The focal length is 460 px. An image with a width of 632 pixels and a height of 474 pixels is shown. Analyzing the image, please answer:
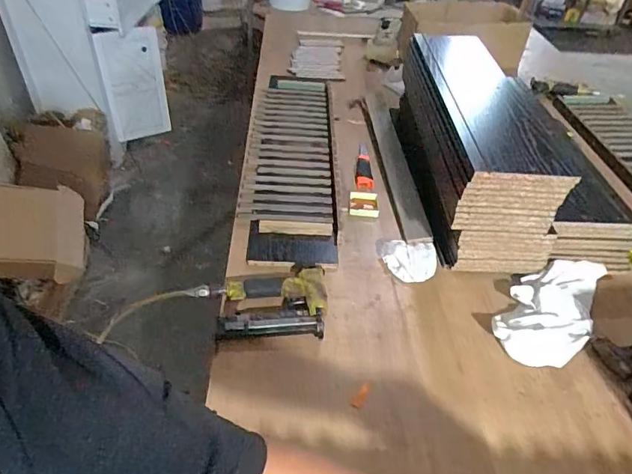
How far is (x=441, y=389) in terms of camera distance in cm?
71.8

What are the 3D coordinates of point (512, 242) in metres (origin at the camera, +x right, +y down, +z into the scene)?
(0.369, 0.011, 0.860)

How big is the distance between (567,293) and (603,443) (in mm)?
273

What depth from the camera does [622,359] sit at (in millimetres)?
756

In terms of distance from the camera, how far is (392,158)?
1259 mm

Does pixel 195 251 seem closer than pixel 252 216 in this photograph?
No

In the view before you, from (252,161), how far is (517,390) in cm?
76.1

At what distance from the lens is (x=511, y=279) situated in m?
0.92

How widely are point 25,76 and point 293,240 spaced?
2.09 meters

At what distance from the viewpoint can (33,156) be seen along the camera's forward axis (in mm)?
2238

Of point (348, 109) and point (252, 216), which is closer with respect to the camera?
point (252, 216)

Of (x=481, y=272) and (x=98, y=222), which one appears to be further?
(x=98, y=222)

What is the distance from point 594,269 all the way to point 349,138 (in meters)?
0.71

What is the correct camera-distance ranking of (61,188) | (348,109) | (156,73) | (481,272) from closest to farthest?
(481,272) < (348,109) < (61,188) < (156,73)

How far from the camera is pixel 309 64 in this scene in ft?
5.67

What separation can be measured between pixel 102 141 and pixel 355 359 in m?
2.10

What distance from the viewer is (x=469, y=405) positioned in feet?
2.28

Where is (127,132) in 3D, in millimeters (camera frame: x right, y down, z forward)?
(-1046, -582, 2542)

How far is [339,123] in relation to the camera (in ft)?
4.50

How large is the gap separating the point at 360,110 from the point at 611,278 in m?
0.81

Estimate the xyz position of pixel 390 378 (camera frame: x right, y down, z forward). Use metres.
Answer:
(0.119, 0.226, 0.734)

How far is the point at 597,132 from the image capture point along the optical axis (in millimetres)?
1512

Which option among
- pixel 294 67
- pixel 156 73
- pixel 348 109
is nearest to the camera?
pixel 348 109
